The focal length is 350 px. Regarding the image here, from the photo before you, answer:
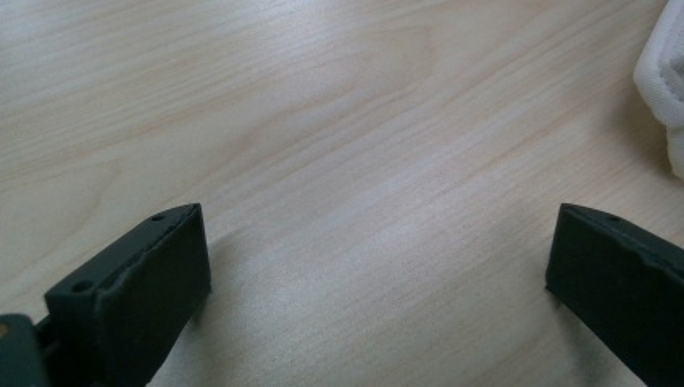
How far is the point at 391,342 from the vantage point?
91 millimetres

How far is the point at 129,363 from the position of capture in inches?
2.37

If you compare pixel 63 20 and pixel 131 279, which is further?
pixel 63 20

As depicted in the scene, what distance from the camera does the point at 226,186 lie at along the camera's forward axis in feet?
0.366

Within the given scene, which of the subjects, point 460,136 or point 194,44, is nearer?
point 460,136

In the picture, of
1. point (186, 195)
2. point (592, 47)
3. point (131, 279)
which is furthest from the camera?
point (592, 47)

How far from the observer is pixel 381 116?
0.124 meters

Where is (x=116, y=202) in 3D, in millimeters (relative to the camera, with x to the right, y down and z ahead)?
(-71, 3, 109)

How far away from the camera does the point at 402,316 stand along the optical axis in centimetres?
9.4

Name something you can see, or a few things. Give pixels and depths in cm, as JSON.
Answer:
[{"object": "table", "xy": [323, 121], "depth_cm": 12.3}]

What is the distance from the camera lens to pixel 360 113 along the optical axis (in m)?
0.124

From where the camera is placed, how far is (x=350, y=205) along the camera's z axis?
108mm

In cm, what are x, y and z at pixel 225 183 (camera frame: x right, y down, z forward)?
(-3.7, -0.3, 11.2)

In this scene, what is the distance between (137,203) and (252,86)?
5.7 cm

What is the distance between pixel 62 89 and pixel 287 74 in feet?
0.277

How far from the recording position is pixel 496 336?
3.59 inches

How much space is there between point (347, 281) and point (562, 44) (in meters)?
0.128

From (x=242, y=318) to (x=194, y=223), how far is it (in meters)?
0.030
